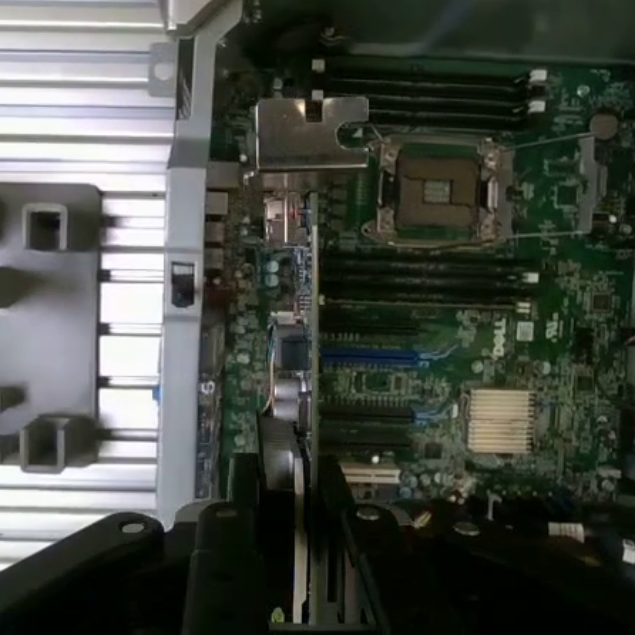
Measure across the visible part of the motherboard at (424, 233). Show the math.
Real size ≈ 30.0 cm
Opposite edges: (416, 497), (430, 61)
Size in the image = √((430 − 416)² + (497 − 61)²) = 436 px
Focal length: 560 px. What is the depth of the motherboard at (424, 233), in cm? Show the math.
Distance = focal length × real size / size in the image = 560 × 30.0 / 436 = 38.5 cm
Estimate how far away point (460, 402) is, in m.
0.391
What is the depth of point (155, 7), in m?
0.401
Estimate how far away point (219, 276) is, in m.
0.381
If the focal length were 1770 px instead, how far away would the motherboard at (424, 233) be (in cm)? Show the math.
Distance = focal length × real size / size in the image = 1770 × 30.0 / 436 = 121.8 cm
